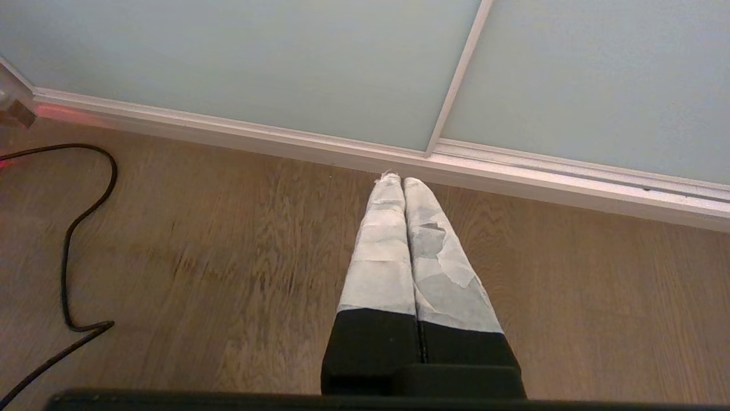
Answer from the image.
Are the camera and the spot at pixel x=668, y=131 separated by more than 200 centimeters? Nope.
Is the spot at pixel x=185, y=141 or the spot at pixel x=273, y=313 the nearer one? spot at pixel x=273, y=313
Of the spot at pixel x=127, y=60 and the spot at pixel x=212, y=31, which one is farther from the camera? spot at pixel x=127, y=60
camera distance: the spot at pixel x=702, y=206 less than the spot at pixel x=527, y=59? Nope.
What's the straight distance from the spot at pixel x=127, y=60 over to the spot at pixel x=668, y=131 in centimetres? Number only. 96.8
